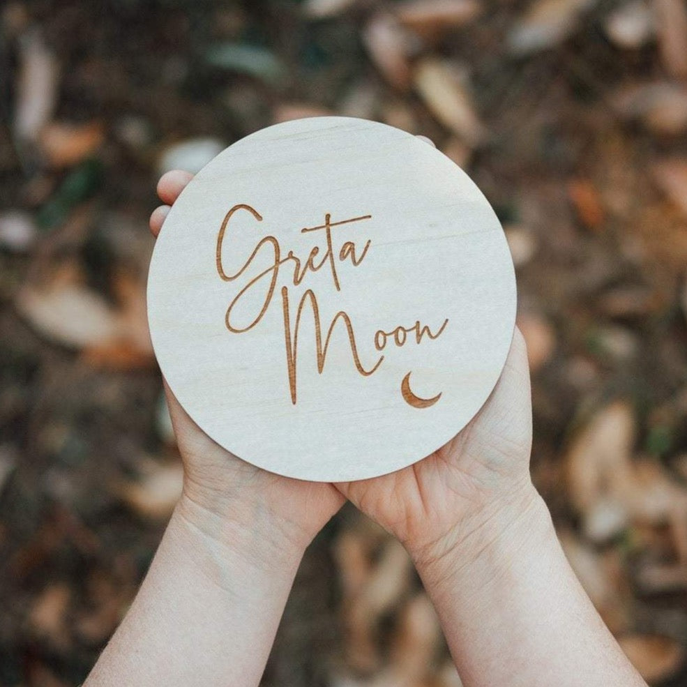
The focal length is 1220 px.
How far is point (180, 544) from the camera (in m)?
0.567
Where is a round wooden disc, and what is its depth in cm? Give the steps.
Pixel: (332, 298)
Edges: (148, 290), (513, 310)
Size in pixels = sqrt((513 - 148)^2 + (310 - 290)^2) = 366 px
Physical size ≈ 16.7 cm
Distance from the camera = focal length * physical size / size in pixels = 1220 * 16.7 / 366 = 55.7 cm
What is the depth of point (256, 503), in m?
0.565
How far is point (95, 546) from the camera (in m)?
0.708
